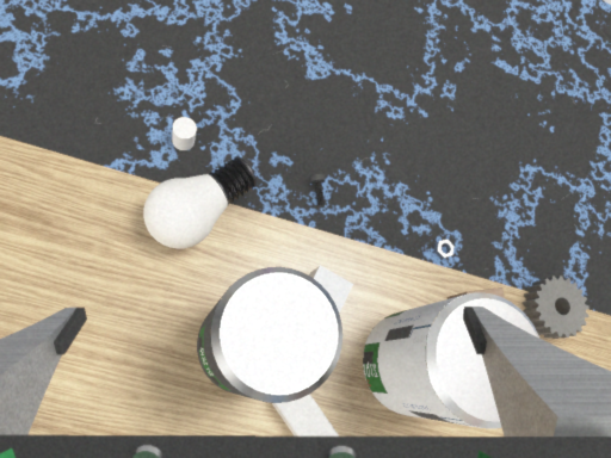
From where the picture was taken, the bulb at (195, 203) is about 352 millimeters away.
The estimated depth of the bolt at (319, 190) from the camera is 417 millimeters.
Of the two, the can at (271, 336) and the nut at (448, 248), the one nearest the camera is the can.
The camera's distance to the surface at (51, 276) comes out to 364 millimeters.
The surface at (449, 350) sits 300 millimeters from the camera.
